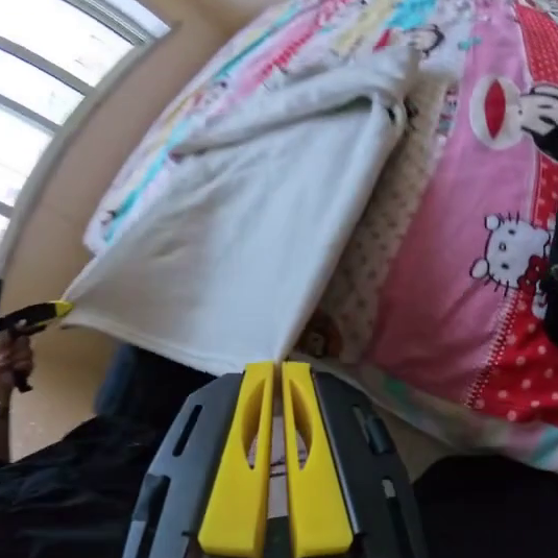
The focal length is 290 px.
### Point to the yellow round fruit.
This image doesn't seem to have a yellow round fruit in it.

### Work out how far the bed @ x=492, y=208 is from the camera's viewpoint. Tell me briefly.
It's roughly 24.5 cm from the lens.

